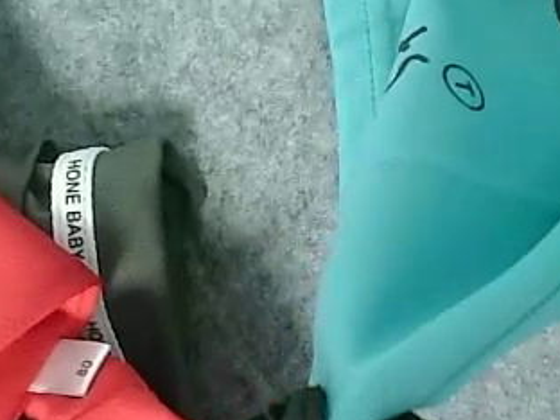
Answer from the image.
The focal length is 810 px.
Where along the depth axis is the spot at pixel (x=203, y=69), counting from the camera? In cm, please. about 20.9 centimetres
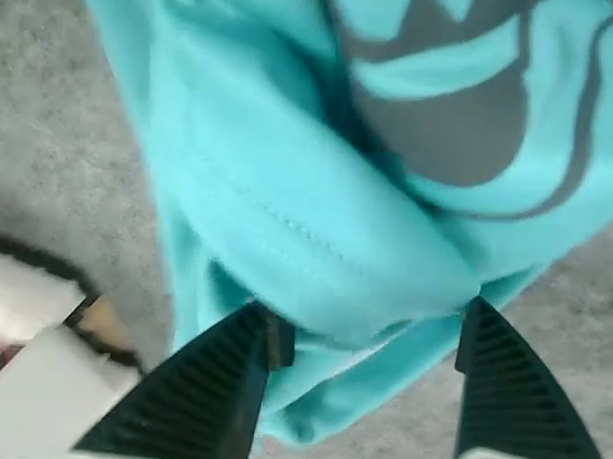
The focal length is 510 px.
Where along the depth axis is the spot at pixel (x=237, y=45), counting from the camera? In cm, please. about 12.0 centimetres
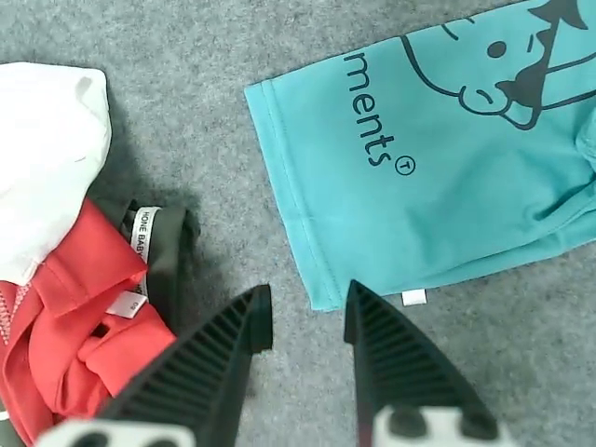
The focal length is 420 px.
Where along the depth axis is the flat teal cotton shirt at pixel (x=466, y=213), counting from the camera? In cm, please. about 23.8 centimetres
